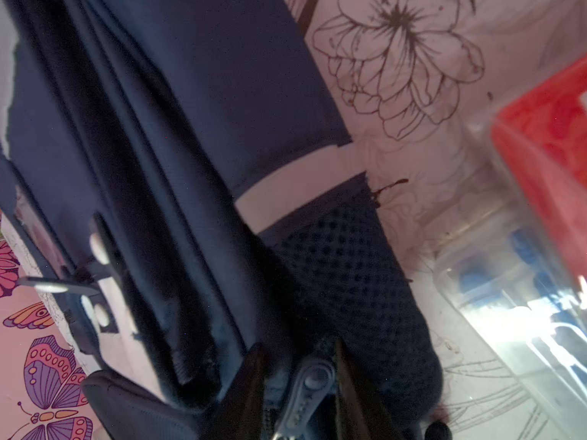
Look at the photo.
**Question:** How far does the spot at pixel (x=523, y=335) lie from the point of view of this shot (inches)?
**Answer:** 4 in.

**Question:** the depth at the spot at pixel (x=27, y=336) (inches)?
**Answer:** 24 in.

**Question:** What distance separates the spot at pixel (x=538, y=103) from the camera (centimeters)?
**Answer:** 6 cm.

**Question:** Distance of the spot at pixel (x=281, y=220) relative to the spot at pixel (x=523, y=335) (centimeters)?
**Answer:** 10 cm.

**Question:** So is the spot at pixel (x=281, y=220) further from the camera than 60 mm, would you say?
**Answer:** Yep.

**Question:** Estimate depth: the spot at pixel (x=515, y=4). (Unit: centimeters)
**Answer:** 7 cm.

